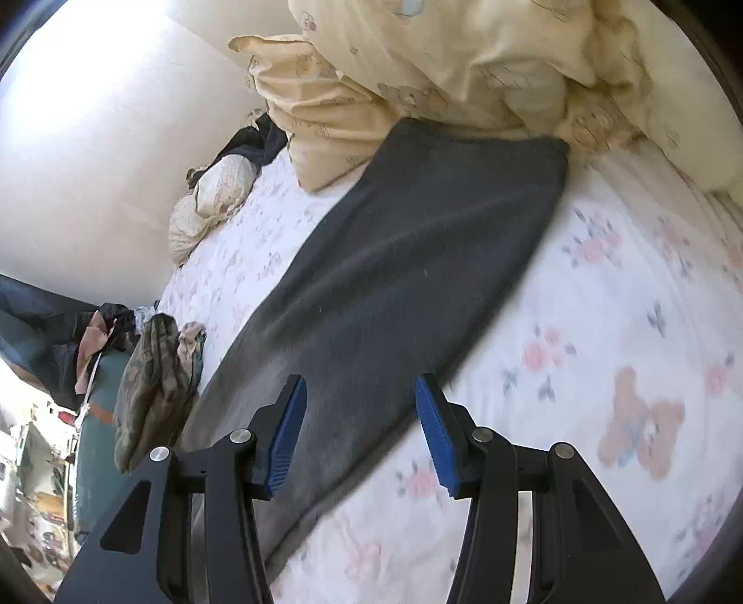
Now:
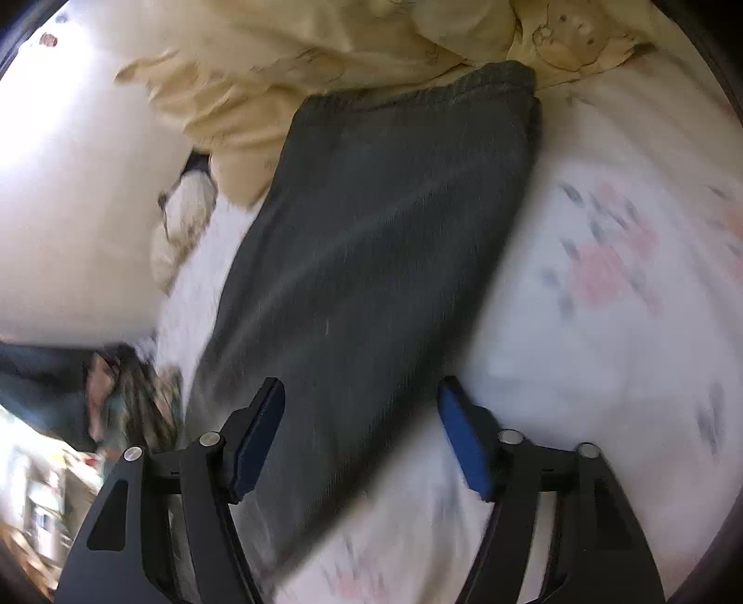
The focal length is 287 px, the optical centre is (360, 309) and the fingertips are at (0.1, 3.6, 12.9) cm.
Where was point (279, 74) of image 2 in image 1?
[398, 96]
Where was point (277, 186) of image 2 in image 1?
[366, 179]
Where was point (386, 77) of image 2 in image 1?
[470, 121]
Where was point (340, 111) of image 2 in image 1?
[430, 135]
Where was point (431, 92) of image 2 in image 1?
[503, 142]
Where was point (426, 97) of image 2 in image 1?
[499, 145]
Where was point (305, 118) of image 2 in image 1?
[402, 133]
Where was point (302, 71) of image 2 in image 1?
[415, 99]
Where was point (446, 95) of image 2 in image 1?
[514, 147]
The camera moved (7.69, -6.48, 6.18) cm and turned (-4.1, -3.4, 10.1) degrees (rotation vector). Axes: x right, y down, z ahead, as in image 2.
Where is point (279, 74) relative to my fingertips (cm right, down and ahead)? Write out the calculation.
Same point in image 1: (398, 96)
Lens distortion: too large to triangulate
Depth by eye: about 16.9 cm
Right of the camera: about -6.6 cm
Down from the camera: about -19.2 cm
From the fingertips = (right, down, depth) - fingertips = (-6.6, -19.2, 16.9) - (0.1, 3.6, 12.9) = (-6.7, -22.8, 4.0) cm
Is that point where the fingertips would close? no
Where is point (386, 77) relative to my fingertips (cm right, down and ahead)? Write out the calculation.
Same point in image 1: (470, 121)
Lens distortion: too large to triangulate
Depth by eye: about 16.6 cm
Right of the camera: about 2.0 cm
Down from the camera: about -17.7 cm
From the fingertips = (right, down, depth) - fingertips = (2.0, -17.7, 16.6) - (0.1, 3.6, 12.9) = (1.9, -21.3, 3.7) cm
Is that point where the fingertips would close? no
